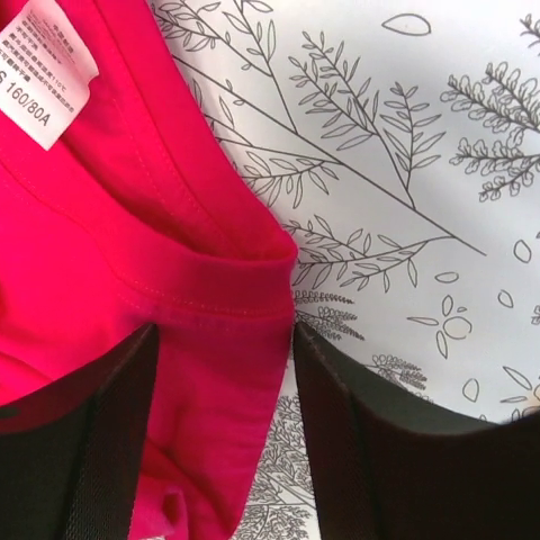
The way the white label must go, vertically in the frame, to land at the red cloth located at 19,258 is down.
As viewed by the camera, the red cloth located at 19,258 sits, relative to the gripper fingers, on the left.
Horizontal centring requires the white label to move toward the right.
